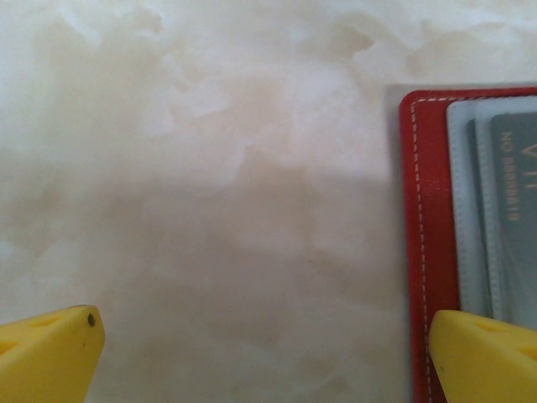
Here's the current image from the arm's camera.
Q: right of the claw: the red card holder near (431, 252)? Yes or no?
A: Yes
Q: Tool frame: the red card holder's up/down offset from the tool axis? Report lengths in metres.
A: Up 0.017 m
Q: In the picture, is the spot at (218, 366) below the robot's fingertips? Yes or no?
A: Yes
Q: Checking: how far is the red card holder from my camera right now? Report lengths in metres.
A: 0.096 m
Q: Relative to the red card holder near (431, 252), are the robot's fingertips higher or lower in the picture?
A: Lower
